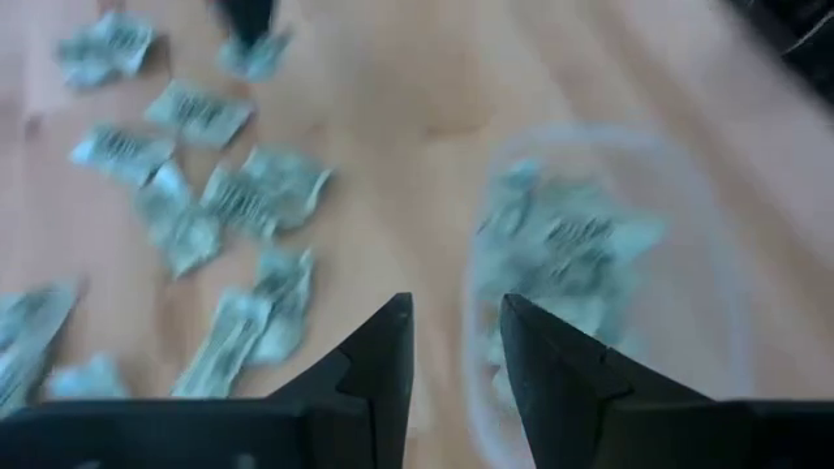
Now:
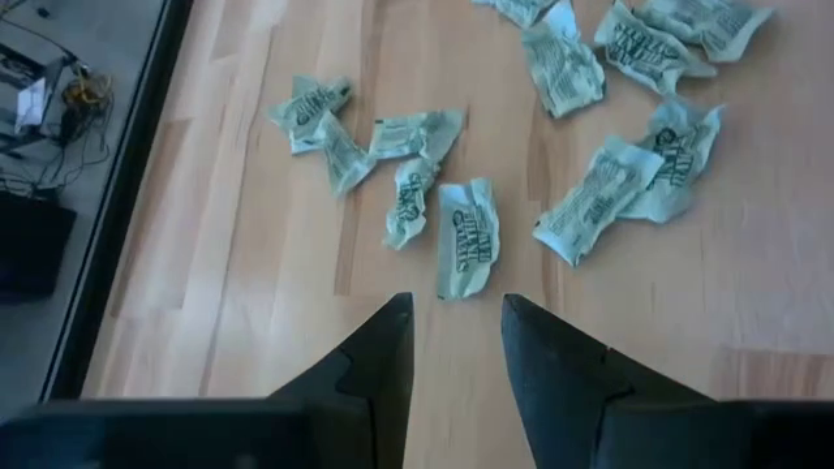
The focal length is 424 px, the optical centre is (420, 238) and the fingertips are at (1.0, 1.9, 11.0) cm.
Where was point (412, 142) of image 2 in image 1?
[5, 331]
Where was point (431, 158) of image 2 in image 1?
[36, 343]
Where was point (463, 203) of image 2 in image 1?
[82, 389]
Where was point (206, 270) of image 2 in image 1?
out of view
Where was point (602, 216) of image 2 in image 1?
[230, 368]
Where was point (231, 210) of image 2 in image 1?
out of view
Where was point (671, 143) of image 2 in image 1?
[276, 290]
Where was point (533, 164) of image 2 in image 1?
[162, 325]
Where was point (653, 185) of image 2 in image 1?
[268, 329]
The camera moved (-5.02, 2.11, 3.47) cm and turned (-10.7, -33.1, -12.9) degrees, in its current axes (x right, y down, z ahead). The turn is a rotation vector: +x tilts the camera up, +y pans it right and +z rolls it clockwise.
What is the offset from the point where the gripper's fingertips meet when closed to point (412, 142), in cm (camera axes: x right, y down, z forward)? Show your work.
In image 1: (5, 331)
Lens distortion: small
Corrected for the turn = (5, 331) rotated by (10.7, 33.1, 12.9) degrees = (336, 190)
Disparity in x = 336 − 412 = -76 px
Pixels from centre = 336 − 420 = -84 px
Depth = (focal length × move right − pixels from centre × move ahead) ÷ disparity = (424 × (-5.02) − (-84) × 3.47) ÷ (-76) = (-2128.48 − (-291.48)) ÷ (-76) = -1837 ÷ (-76) = 24.2 cm
Right of the camera = (x − centre x) × depth ÷ focal length = (412 − 420) × 24.2 ÷ 424 = -0.5 cm
Down from the camera = (y − centre y) × depth ÷ focal length = (142 − 238) × 24.2 ÷ 424 = -5.5 cm
From the fingertips = (right, down, depth) − fingertips = (-0.5, -5.5, 24.2) − (1.0, 1.9, 11.0) = (-1.5, -7.4, 13.2) cm
If I closed now, would that point be between the fingertips? no
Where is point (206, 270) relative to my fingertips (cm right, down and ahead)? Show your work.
In image 1: out of view, so can't triangulate
Depth by eye ≈ 29.2 cm
Right of the camera ≈ -14.9 cm
Down from the camera ≈ 2.2 cm
From the fingertips = (right, down, depth) − fingertips = (-14.9, 2.2, 29.2) − (1.0, 1.9, 11.0) = (-15.9, 0.3, 18.2) cm
If I closed now, would that point be between the fingertips? no
